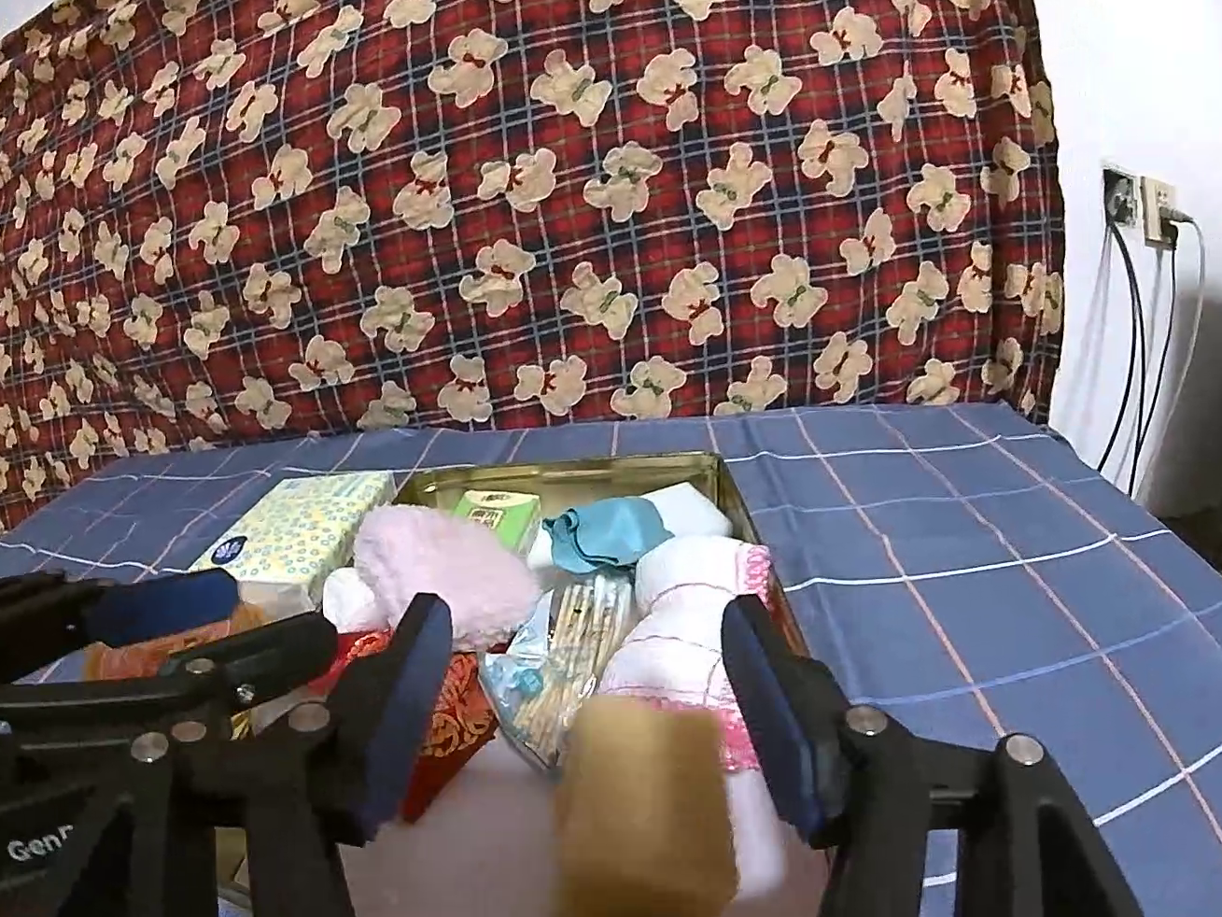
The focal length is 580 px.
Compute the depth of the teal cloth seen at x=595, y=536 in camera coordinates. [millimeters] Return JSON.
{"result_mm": 249}
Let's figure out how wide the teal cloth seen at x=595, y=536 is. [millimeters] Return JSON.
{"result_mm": 33}
